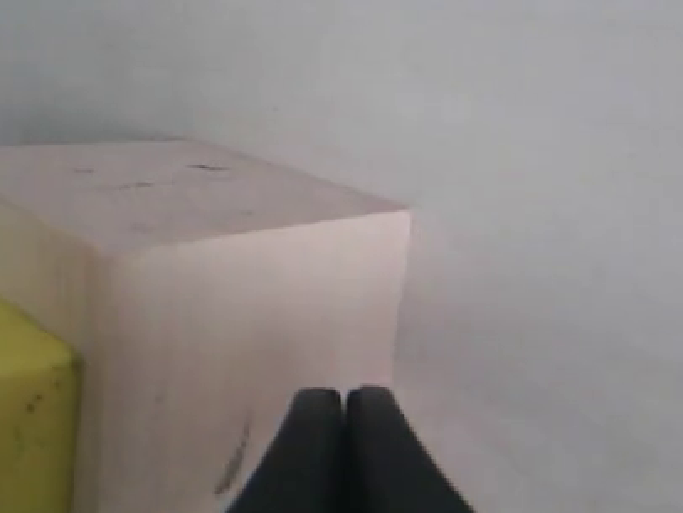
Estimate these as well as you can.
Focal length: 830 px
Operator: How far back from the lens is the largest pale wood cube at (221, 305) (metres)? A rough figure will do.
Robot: roughly 0.15 metres
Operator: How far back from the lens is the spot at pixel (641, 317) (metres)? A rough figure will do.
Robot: roughly 0.15 metres
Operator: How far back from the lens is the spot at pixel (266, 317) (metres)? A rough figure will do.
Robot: roughly 0.16 metres
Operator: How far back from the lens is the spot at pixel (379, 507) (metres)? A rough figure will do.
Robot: roughly 0.09 metres
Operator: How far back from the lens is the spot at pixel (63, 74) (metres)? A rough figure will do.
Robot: roughly 0.27 metres
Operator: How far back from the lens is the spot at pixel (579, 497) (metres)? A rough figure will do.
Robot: roughly 0.17 metres
